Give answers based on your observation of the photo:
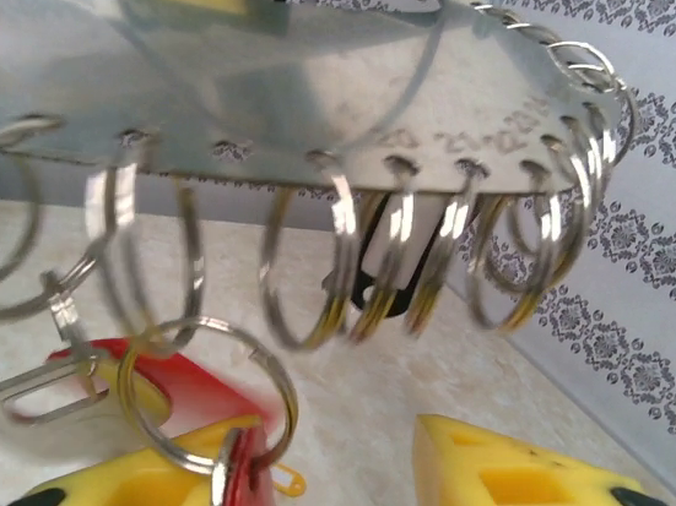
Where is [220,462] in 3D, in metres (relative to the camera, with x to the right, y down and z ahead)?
(-0.017, 0.031, 0.071)

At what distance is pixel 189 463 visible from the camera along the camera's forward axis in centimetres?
7.0

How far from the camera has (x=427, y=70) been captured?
7.5 cm

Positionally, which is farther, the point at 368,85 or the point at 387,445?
the point at 387,445

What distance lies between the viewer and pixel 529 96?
7.7 cm

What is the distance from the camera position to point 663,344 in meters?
0.576

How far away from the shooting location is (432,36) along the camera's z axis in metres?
0.086

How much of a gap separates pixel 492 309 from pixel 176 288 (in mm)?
493

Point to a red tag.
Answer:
(247, 504)

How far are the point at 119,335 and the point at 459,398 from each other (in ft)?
1.200

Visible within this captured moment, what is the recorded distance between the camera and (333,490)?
1.242ft

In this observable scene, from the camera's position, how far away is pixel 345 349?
555mm

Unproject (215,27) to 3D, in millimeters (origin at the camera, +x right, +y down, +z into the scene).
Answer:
(-17, -32, 68)

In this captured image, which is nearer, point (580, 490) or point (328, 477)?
point (580, 490)

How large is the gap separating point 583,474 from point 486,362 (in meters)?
0.602

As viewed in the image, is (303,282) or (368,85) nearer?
(368,85)

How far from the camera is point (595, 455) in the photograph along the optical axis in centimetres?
53.4

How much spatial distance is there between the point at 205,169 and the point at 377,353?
21.21 inches
